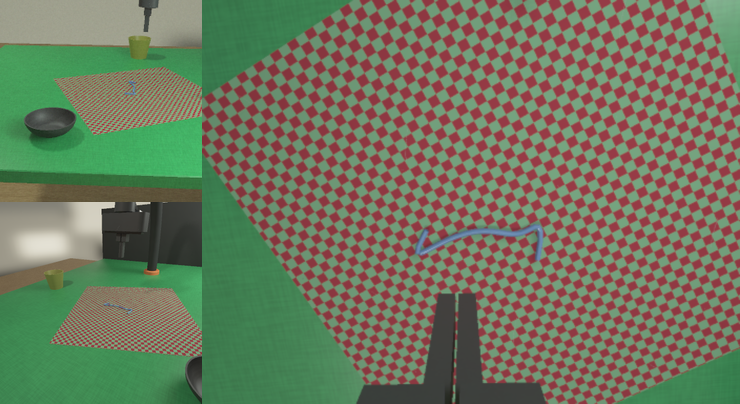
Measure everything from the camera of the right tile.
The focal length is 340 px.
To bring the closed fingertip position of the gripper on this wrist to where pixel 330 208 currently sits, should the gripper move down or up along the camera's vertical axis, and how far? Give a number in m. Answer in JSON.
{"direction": "up", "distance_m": 0.032}

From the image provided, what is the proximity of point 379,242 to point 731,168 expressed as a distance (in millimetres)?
300

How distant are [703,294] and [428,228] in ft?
0.82

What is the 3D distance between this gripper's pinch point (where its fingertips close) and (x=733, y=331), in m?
0.32

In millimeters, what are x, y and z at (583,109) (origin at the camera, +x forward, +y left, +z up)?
(269, -89, 73)

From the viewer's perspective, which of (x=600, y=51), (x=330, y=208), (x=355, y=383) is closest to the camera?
(x=600, y=51)

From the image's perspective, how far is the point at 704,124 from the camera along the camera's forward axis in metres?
0.27

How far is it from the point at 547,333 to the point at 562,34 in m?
0.26

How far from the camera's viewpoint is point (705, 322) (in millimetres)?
306

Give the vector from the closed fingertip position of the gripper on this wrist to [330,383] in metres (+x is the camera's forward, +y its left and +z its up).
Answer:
(0.208, 0.130, -0.137)

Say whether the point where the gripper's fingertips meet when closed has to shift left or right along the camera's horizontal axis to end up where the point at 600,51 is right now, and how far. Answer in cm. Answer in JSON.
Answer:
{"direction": "right", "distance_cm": 10.5}

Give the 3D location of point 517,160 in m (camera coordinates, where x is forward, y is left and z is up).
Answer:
(0.278, -0.038, 0.034)

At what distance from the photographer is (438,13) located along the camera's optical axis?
25.6 centimetres

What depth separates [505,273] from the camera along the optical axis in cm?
29.9

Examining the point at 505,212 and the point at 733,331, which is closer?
the point at 505,212

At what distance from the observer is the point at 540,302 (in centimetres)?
30.4

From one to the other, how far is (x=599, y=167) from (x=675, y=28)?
0.12m

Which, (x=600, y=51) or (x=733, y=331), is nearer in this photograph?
(x=600, y=51)

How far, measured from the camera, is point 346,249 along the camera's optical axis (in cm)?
29.6

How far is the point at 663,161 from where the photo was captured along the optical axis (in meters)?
0.28

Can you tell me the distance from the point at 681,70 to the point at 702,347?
247 millimetres

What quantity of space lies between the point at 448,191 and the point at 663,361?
254mm

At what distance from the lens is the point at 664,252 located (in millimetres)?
293

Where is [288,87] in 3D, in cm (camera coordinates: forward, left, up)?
(26.9, 14.5, 9.1)

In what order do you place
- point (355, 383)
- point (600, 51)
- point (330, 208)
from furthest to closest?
1. point (355, 383)
2. point (330, 208)
3. point (600, 51)

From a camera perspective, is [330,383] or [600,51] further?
[330,383]

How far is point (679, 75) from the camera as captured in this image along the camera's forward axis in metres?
0.26
